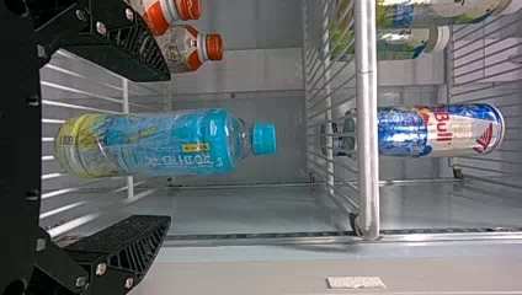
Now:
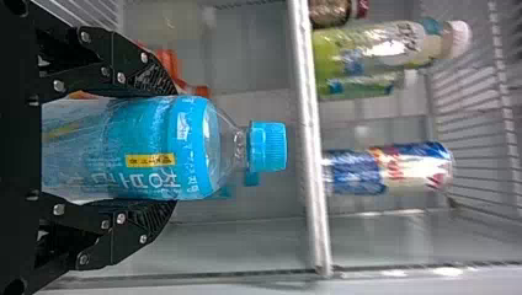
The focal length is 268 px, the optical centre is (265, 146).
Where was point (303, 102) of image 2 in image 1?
[362, 46]
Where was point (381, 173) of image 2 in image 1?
[428, 134]
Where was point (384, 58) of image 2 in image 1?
[438, 6]
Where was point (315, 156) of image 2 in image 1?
[373, 109]
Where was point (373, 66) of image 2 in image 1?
[424, 16]
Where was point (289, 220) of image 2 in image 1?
[298, 186]
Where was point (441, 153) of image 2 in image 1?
[492, 114]
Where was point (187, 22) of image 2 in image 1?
out of view
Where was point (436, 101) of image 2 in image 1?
[453, 71]
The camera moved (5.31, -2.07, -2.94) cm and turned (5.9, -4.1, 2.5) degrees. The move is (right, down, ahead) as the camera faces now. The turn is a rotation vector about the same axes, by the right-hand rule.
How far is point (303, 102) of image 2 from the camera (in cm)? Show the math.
Match in image 1: (362, 46)
Lens distortion: small
Without the rotation = (362, 46) rotated by (-5.9, 4.1, -2.5) degrees = (377, 70)
Parallax in x = 377 - 303 = 74 px
Pixels from centre = 377 - 265 = 112 px
Depth = (focal length * move right - pixels from centre * move ahead) / parallax = (268 * 5.31 - 112 * (-2.94)) / 74 = (1423.08 - (-329.28)) / 74 = 1752.36 / 74 = 23.7 cm
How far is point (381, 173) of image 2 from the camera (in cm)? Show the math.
Match in image 1: (428, 134)
Lens distortion: small
Without the rotation = (428, 134) rotated by (-5.9, 4.1, -2.5) degrees = (455, 154)
Parallax in x = 455 - 381 = 74 px
Pixels from centre = 455 - 265 = 190 px
Depth = (focal length * move right - pixels from centre * move ahead) / parallax = (268 * 5.31 - 190 * (-2.94)) / 74 = (1423.08 - (-558.6)) / 74 = 1981.68 / 74 = 26.8 cm
